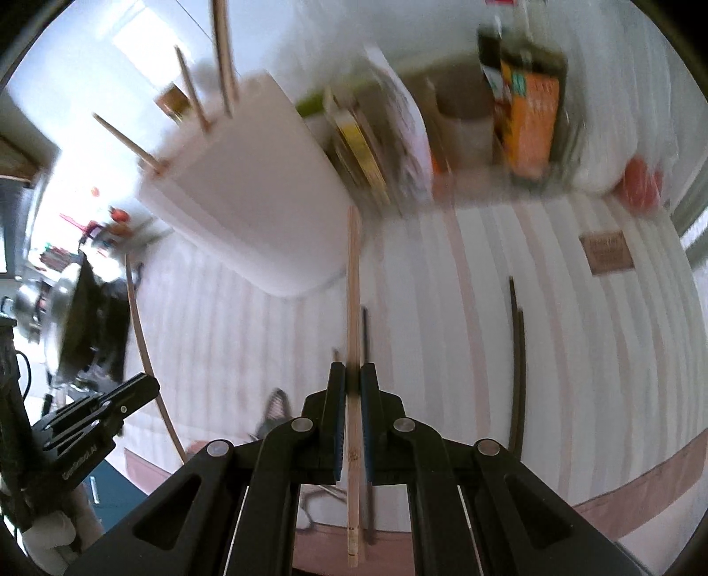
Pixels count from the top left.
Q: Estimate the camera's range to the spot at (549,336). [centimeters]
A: 20.3
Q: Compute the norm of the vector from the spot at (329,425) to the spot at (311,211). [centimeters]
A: 18.0
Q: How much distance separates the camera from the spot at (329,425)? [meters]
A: 0.080
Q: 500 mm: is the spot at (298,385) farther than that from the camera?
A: Nope.
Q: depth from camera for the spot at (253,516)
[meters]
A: 0.043
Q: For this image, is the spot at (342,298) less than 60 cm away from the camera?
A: Yep.
